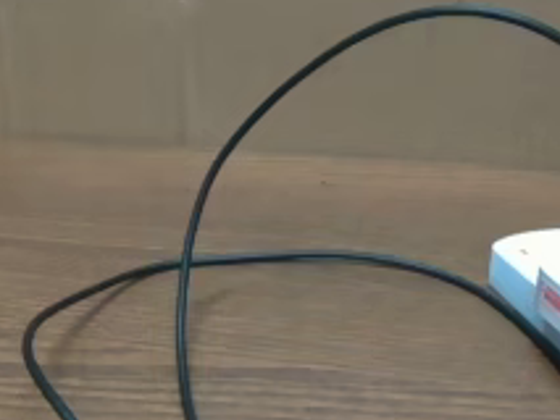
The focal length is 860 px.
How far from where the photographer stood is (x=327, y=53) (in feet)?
1.845

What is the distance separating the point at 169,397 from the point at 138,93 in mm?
313

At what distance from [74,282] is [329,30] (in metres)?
0.257

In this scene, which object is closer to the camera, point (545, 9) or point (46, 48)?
point (545, 9)

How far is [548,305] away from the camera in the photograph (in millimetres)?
412

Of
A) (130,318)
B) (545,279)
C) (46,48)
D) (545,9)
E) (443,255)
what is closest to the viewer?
(545,279)

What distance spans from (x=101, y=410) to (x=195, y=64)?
0.315 metres

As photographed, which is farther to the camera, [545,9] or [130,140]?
[130,140]

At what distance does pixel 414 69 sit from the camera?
23.95 inches

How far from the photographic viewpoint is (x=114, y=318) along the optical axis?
17.76 inches

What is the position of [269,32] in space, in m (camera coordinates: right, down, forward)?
(-0.009, -0.128, 0.611)

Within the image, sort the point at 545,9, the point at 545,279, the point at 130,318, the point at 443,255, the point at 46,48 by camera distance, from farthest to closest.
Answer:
1. the point at 46,48
2. the point at 545,9
3. the point at 443,255
4. the point at 130,318
5. the point at 545,279

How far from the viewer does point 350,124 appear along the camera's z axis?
24.95 inches

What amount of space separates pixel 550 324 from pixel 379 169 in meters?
0.223

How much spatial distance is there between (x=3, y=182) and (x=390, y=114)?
0.283 meters

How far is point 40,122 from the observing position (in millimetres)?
671

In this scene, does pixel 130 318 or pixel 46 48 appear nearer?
pixel 130 318

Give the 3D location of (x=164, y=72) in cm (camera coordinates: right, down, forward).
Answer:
(-8.8, -10.4, 63.6)

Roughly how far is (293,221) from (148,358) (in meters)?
0.163

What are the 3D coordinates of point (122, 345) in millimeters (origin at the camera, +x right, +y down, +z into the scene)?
(-81, 69, 432)

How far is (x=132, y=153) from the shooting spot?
0.644 m

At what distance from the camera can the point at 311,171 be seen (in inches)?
24.34

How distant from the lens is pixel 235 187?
23.41 inches
